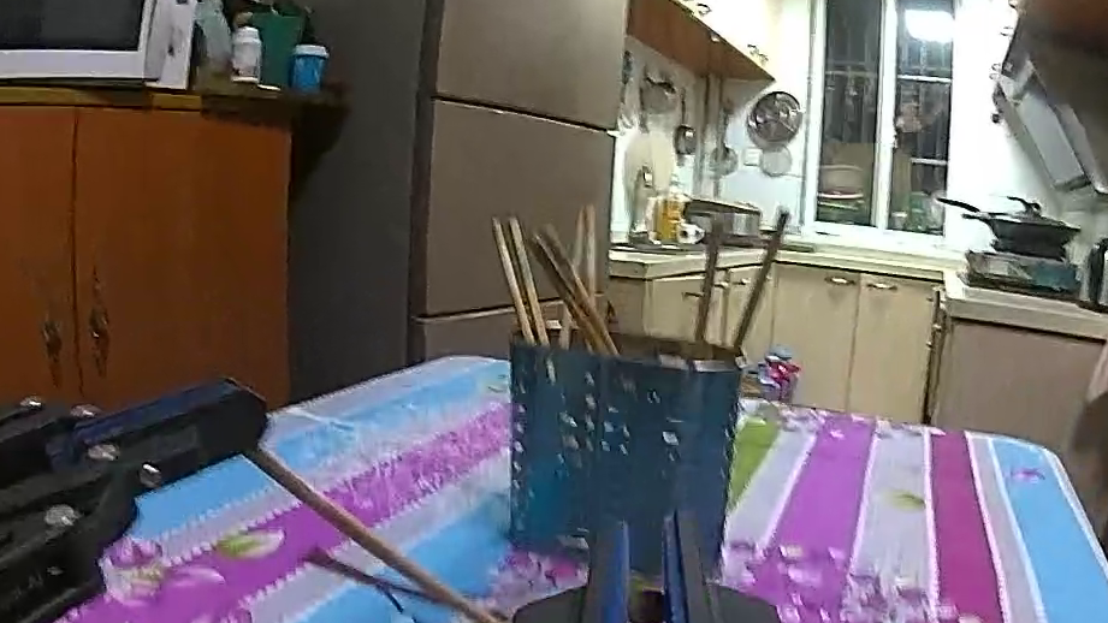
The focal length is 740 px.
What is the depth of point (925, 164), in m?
3.522
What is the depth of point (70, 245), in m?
0.760
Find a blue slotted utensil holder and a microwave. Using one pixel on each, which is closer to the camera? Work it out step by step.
Blue slotted utensil holder: at (632, 437), depth ≈ 42.8 cm
Microwave: at (57, 7), depth ≈ 65.1 cm
Comparison: 42.8 < 65.1
Closer to the camera: blue slotted utensil holder
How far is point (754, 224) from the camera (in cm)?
334.3
